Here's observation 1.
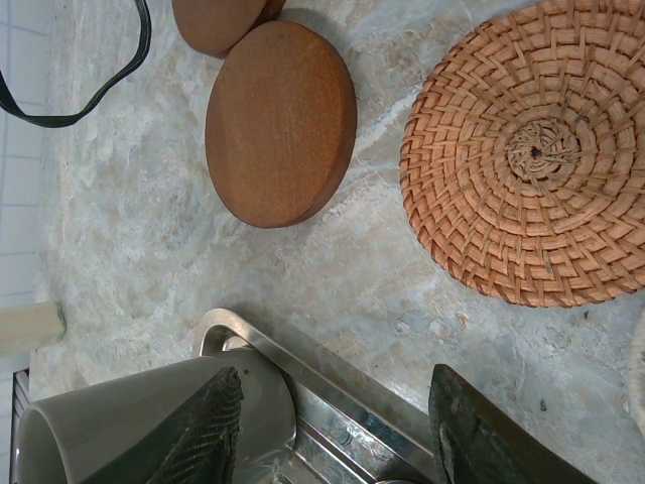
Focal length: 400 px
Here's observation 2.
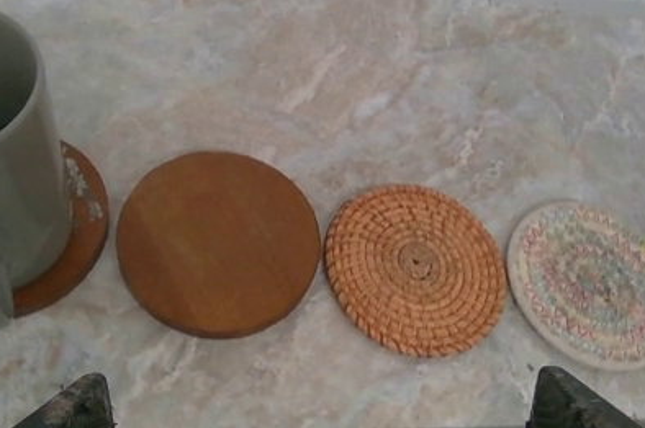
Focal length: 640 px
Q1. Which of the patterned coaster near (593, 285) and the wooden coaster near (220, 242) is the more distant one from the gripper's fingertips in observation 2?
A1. The patterned coaster

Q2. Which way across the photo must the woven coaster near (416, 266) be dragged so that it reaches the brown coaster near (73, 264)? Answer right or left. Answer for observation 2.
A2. Left

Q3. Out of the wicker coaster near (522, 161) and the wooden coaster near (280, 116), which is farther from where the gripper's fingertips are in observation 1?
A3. The wooden coaster

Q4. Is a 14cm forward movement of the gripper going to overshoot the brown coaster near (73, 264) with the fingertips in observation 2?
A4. No

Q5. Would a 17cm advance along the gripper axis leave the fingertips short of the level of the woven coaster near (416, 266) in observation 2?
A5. Yes

